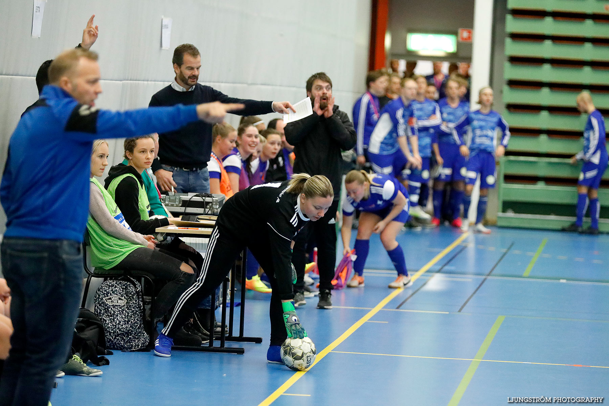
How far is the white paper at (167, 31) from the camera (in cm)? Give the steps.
Edge pixels: (167, 17), (164, 49)
Actual size ≈ 30.7 cm
Size in the image = √((167 − 164)² + (49 − 17)²) = 32 px
Focal length ≈ 1460 px
Distance from the camera = focal length × actual size ÷ size in the image = 1460 × 30.7 ÷ 32 = 1400.7 cm
